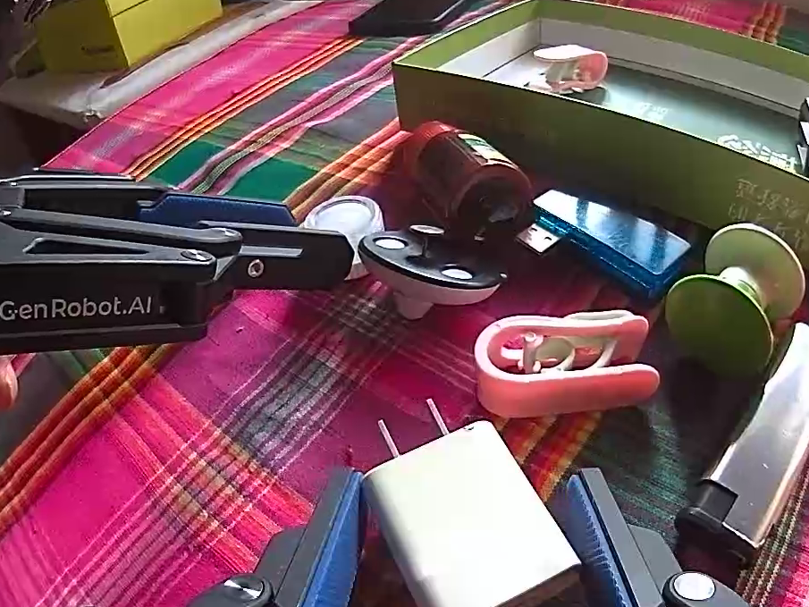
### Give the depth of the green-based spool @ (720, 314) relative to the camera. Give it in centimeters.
13.3 centimeters

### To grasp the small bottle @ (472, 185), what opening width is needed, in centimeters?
2.9 centimeters

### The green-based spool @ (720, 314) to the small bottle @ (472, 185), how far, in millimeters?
83 millimeters

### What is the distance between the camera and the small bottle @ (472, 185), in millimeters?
164 millimeters

